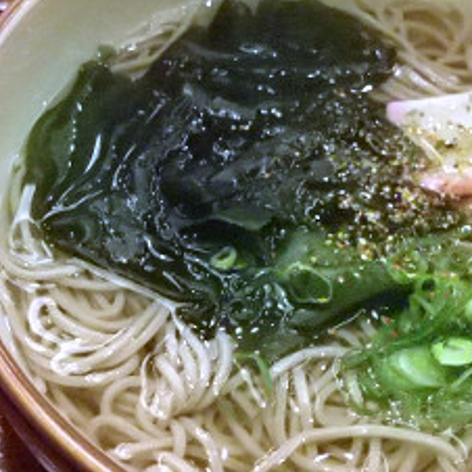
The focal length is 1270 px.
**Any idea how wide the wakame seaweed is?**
around 3.3 inches

